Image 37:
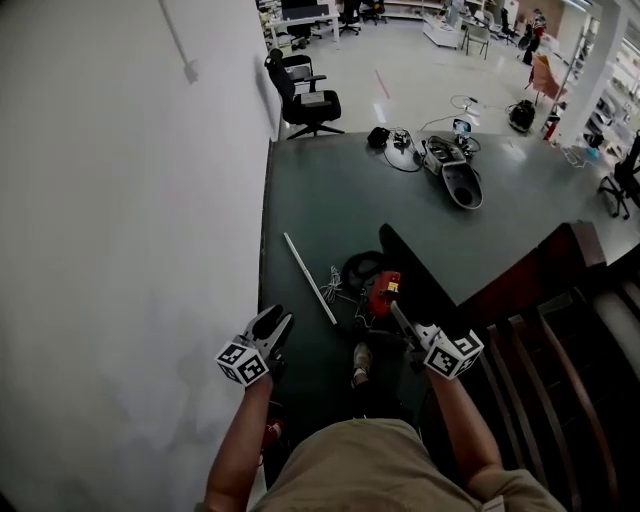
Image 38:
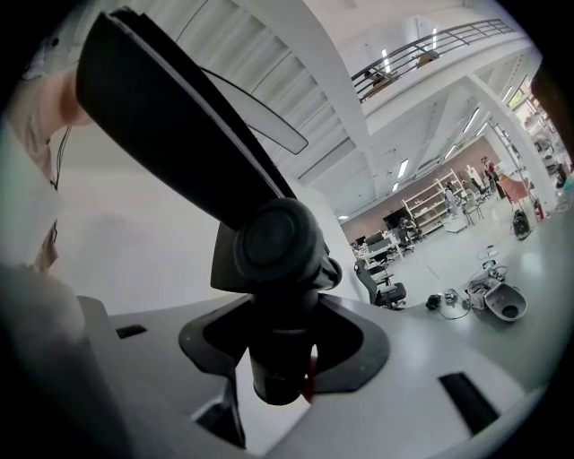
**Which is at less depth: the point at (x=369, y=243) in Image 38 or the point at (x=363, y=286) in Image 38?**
point at (x=363, y=286) in Image 38

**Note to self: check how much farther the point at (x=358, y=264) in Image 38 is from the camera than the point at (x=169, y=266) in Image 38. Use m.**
1.58

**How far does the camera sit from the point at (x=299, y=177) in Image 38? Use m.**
2.47

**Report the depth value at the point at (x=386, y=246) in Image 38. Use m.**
3.98

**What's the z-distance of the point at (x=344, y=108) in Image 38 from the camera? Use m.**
1.12

